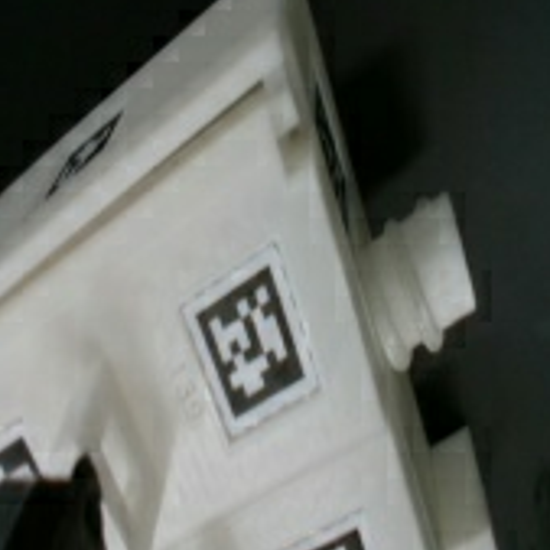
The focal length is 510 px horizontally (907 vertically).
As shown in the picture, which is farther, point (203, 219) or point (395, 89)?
point (395, 89)

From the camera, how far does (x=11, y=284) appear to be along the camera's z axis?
0.121 m

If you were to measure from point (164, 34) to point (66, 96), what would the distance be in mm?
36

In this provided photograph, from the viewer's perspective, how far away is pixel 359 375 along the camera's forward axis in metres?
0.122

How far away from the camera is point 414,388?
0.632ft

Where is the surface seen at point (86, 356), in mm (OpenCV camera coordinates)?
(-46, 11, 127)

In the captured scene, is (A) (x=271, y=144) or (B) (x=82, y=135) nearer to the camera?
(A) (x=271, y=144)

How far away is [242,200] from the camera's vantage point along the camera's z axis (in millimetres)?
111

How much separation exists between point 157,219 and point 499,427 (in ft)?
0.468

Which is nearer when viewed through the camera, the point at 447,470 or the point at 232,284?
the point at 232,284

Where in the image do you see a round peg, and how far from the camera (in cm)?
(424, 271), 13.5 cm

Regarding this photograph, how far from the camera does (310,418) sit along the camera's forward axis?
12.7 centimetres

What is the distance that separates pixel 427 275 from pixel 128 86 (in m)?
0.094

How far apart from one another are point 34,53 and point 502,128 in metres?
0.150

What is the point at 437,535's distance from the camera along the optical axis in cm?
16.8

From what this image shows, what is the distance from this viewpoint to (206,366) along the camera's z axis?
0.410ft

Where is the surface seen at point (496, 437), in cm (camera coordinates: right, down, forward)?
(8.4, 3.5, 19.6)

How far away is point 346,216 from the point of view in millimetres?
135
